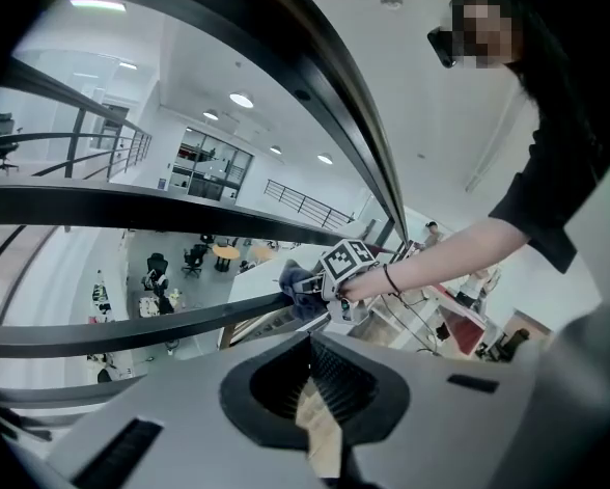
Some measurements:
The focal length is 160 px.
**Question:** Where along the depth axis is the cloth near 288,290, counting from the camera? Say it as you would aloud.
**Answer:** fourteen inches

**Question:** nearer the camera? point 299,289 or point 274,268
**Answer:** point 299,289

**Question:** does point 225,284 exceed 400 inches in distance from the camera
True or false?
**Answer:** false

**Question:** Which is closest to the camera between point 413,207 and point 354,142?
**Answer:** point 354,142

